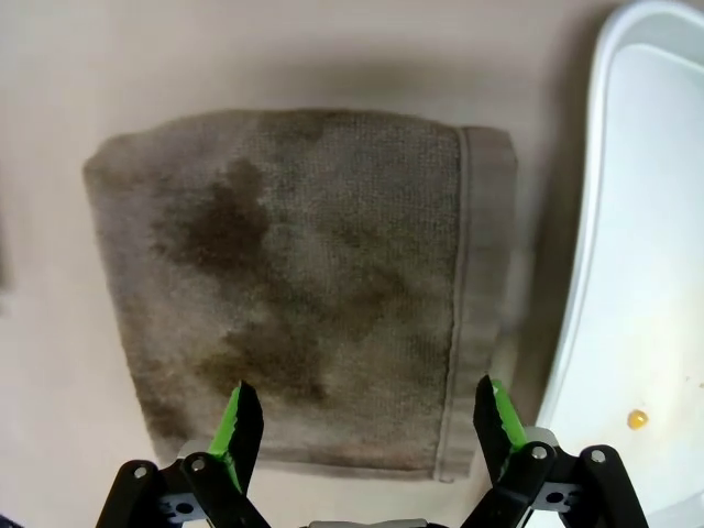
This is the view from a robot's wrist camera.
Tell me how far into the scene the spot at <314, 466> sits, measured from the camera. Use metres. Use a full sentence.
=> Seen from the camera, the spot at <314, 466> lies at a depth of 0.18 metres.
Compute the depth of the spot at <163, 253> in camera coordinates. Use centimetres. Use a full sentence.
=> The spot at <163, 253> has a depth from the camera of 15 centimetres.
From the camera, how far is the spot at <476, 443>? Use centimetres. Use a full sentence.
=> The range from the camera to the spot at <476, 443> is 17 centimetres.
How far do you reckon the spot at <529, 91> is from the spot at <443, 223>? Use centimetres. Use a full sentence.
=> Measured point to point, the spot at <529, 91> and the spot at <443, 223> are 6 centimetres apart.
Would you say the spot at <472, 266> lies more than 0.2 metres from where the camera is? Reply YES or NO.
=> NO
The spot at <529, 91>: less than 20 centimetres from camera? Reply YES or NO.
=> YES
